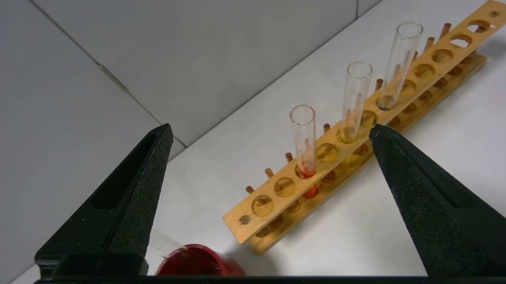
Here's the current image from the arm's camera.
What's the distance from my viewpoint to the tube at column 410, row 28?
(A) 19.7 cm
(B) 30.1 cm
(A) 19.7 cm

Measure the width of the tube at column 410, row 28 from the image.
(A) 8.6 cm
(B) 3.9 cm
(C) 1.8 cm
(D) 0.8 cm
(C) 1.8 cm

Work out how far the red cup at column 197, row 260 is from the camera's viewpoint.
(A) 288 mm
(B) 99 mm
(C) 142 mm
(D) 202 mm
(A) 288 mm

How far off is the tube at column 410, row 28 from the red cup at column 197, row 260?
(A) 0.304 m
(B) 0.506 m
(A) 0.304 m

